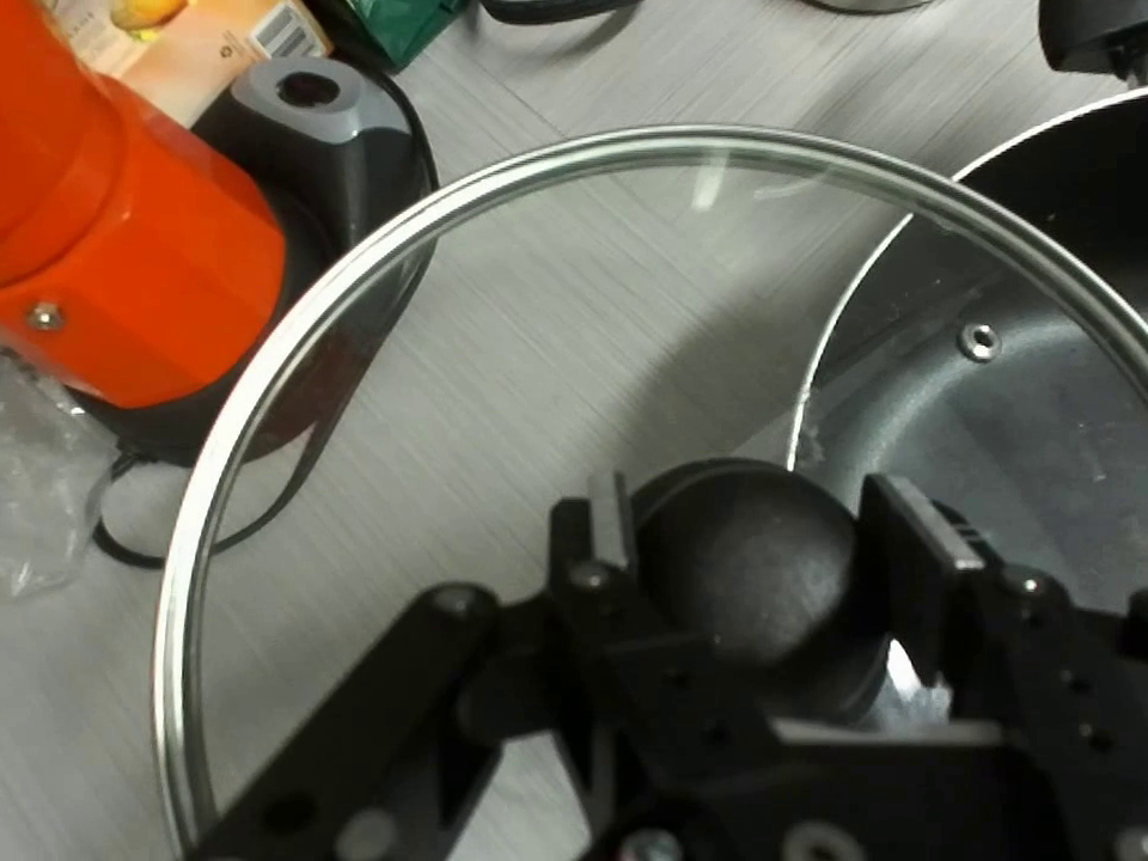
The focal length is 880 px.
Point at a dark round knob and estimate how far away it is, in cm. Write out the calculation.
Location: (749, 533)
Edges: (660, 476), (883, 679)
Size in pixels = √((883 − 660)² + (679 − 476)²) = 302 px
Actual size ≈ 5.5 cm
Depth = focal length × actual size / size in pixels = 880 × 5.5 / 302 = 16.0 cm
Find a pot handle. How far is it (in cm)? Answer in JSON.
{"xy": [1141, 40], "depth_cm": 25.2}
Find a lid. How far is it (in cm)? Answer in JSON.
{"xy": [653, 249], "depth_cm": 36.8}
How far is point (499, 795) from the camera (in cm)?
31.2
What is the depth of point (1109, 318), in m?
0.222
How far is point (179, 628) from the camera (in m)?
0.196
